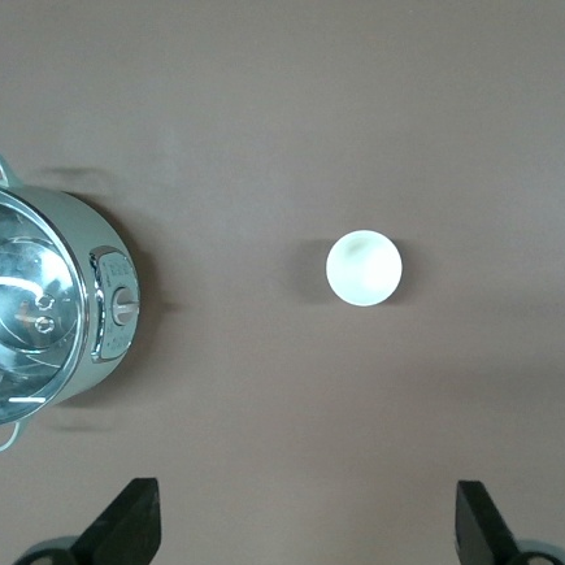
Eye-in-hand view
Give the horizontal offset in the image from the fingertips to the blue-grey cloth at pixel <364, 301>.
No blue-grey cloth in view.
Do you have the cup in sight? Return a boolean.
True
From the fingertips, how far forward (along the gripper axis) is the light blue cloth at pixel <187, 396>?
Can't see any light blue cloth.
